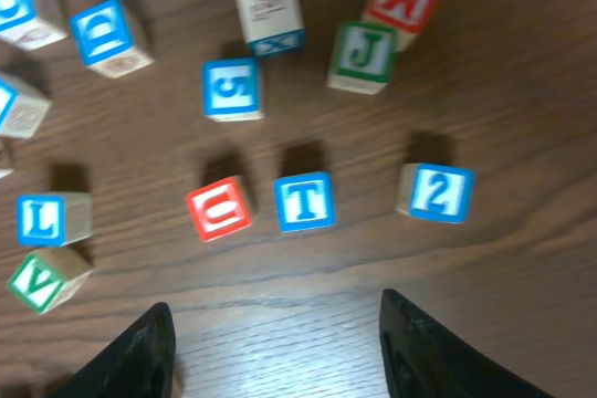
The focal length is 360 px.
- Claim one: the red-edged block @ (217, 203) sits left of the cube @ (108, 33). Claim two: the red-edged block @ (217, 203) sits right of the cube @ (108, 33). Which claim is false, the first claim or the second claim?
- The first claim.
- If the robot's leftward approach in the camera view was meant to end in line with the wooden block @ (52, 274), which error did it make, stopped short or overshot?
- Stopped short.
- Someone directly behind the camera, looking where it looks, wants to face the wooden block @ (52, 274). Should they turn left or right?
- Left.
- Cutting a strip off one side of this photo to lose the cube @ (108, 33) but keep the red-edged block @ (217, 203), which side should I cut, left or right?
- Left.
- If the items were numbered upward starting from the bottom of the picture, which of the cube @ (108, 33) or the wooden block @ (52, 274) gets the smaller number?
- The wooden block.
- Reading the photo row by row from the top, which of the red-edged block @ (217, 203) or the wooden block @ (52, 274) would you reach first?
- The red-edged block.
